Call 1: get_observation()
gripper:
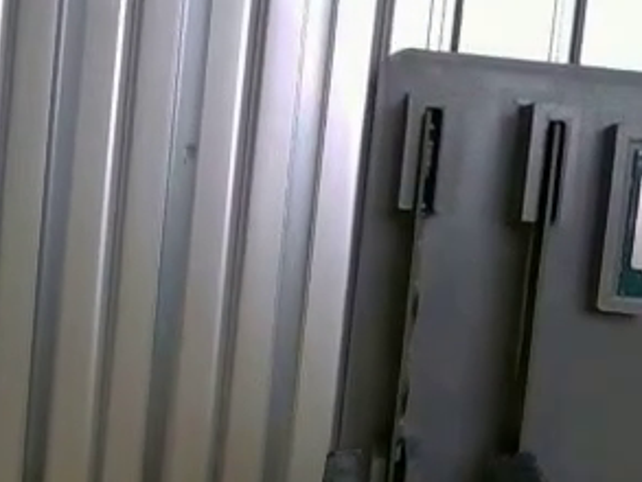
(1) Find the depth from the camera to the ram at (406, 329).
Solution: 26.6 cm
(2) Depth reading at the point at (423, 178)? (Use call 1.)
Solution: 24.6 cm
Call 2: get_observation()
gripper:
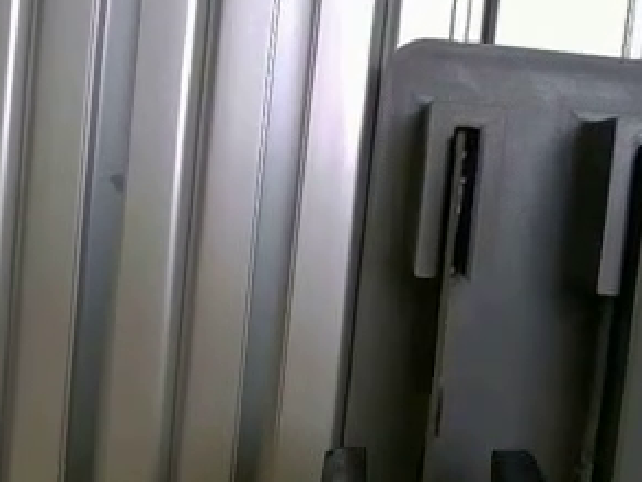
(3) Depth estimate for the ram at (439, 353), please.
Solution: 16.7 cm
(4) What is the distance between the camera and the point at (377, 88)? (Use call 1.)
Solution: 27.3 cm
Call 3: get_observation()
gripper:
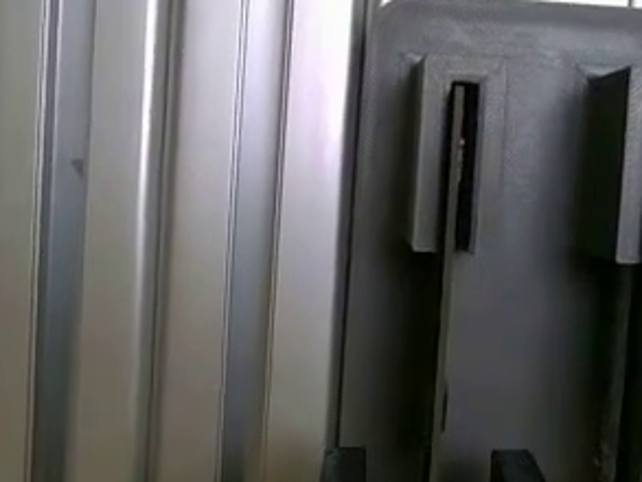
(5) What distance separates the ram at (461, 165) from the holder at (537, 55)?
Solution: 3.7 cm
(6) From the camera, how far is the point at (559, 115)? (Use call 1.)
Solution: 24.5 cm
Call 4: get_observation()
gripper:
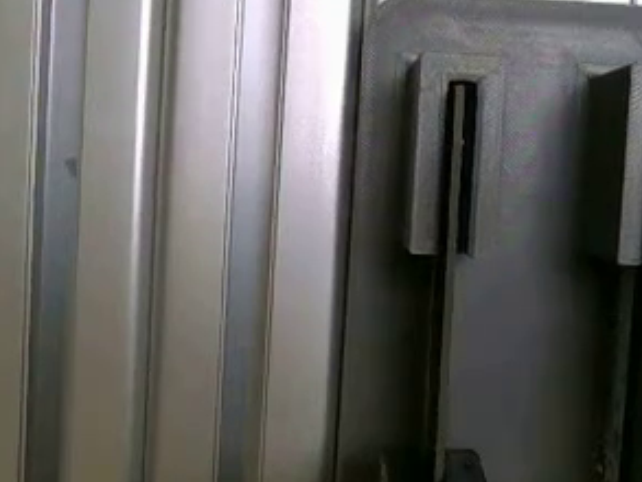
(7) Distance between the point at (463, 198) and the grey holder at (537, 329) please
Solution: 3.7 cm
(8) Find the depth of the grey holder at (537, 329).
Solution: 17.2 cm
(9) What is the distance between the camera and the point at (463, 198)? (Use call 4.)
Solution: 15.1 cm
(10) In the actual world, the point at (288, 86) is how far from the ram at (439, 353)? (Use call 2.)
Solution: 7.1 cm
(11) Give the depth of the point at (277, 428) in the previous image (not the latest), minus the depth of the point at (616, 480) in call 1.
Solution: -9.4 cm
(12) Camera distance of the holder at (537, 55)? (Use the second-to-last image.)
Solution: 17.1 cm
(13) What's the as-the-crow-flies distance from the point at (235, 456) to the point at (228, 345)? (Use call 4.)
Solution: 2.4 cm
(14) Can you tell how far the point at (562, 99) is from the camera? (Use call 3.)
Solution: 17.2 cm
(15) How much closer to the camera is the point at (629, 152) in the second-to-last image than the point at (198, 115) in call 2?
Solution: 5.0 cm
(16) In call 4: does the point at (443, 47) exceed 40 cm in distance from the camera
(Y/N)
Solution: N
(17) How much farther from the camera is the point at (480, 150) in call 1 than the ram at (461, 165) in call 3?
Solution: 12.0 cm
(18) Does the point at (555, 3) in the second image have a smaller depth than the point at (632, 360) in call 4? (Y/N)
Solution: N
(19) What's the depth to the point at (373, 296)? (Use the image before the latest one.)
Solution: 17.8 cm
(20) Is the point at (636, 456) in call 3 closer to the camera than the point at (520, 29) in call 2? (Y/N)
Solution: Y
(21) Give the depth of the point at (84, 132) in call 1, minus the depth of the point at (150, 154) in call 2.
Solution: 8.4 cm
